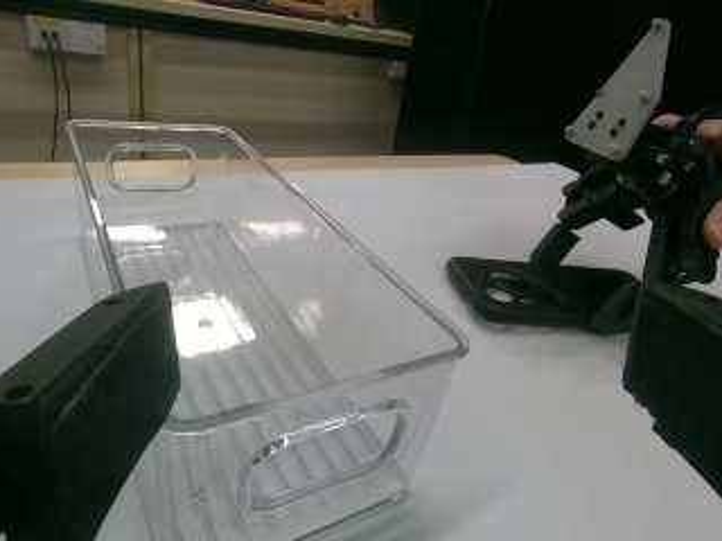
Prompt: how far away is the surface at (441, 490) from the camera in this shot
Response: 19.8 centimetres

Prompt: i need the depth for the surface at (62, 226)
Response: 32.7 centimetres

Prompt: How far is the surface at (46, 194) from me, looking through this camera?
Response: 36.1 centimetres

